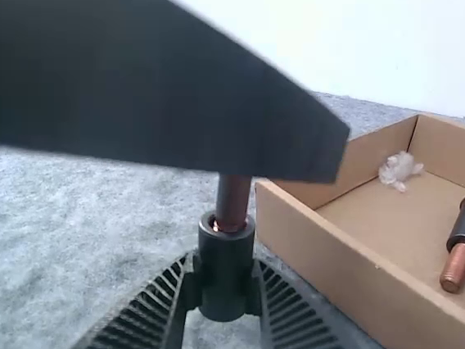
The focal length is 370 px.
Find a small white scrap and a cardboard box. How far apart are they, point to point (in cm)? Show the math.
Small white scrap: pixel (399, 166), depth ≈ 25.2 cm
Cardboard box: pixel (358, 215), depth ≈ 22.2 cm
Offset across the image ≈ 4.9 cm
Depth offset = 25.2 − 22.2 = 3.0 cm
Straight-line distance = √(offset across the image² + depth offset²) = √(4.9² + 3.0²) = 5.7 cm
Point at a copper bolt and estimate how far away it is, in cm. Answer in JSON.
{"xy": [458, 265], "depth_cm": 17.6}
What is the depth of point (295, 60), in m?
0.462
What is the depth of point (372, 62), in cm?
41.1
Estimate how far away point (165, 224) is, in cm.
21.5
